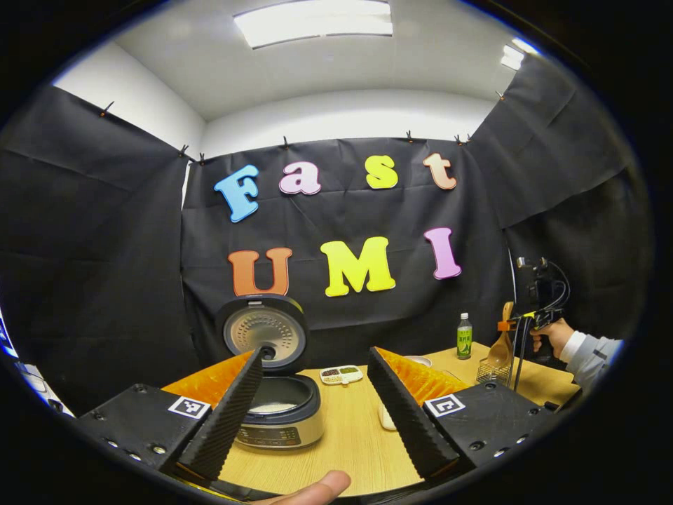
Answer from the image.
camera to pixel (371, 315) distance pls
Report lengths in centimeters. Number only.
94
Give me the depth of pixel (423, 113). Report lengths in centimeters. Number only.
130
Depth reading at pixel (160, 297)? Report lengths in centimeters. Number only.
75
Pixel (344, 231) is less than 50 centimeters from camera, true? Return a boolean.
False
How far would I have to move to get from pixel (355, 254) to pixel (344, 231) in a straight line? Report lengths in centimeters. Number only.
13
